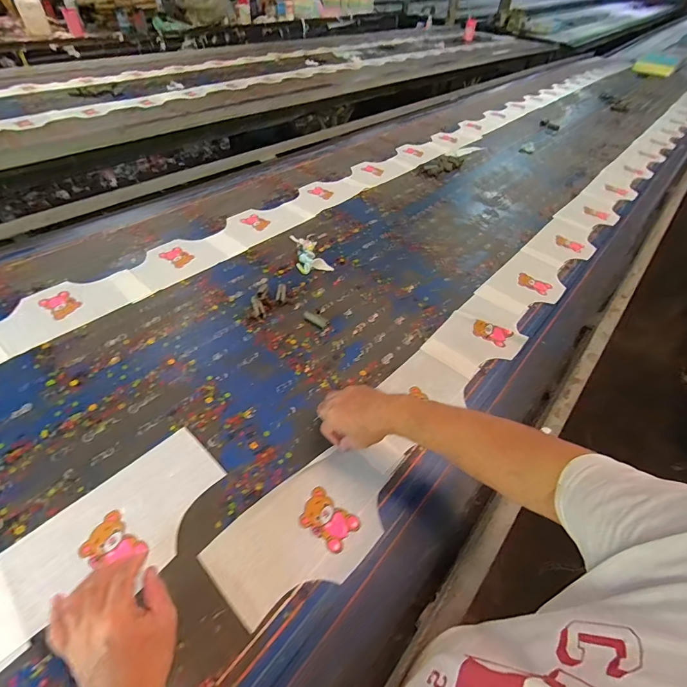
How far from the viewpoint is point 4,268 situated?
86.2 cm

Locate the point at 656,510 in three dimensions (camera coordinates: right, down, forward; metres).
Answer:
(0.264, 0.141, 0.305)

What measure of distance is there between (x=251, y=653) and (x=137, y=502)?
0.260 meters

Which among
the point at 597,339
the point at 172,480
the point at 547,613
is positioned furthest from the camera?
the point at 597,339

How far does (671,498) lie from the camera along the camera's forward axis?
0.305 meters

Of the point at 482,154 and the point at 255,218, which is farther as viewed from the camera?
the point at 482,154

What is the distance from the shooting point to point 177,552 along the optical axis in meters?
0.500

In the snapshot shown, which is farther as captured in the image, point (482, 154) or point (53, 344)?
point (482, 154)

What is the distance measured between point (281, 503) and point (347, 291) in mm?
528

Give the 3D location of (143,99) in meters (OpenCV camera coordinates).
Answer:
(-0.945, -1.151, 1.700)

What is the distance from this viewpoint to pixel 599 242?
1.198 m

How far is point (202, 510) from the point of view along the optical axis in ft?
1.780

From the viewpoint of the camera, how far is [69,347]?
0.723 meters

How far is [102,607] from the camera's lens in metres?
0.380

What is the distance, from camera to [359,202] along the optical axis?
1219mm

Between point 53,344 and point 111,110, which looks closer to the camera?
point 53,344

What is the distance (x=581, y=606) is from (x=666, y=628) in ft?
0.251

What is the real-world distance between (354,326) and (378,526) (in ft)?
1.385

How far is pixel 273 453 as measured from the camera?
61.6 cm

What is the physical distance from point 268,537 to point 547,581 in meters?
0.365

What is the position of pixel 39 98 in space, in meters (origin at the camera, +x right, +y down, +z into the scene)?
(-1.362, -1.099, 1.615)

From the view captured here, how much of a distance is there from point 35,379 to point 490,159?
166.7 centimetres

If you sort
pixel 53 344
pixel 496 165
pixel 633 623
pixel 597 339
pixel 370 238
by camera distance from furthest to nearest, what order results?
pixel 496 165
pixel 370 238
pixel 597 339
pixel 53 344
pixel 633 623
